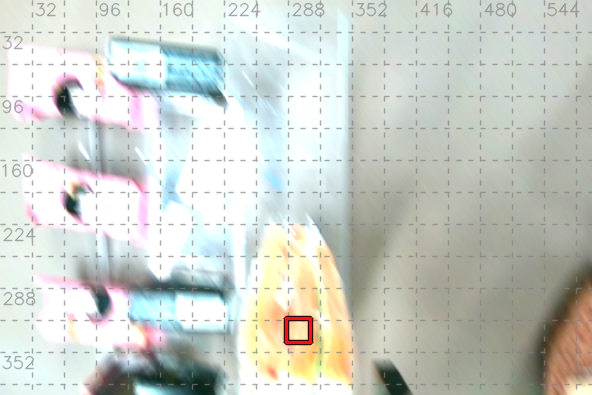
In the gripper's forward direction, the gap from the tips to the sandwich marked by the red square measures 3.4 cm.
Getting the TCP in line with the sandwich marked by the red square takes 1.5 cm right and 0.3 cm up.
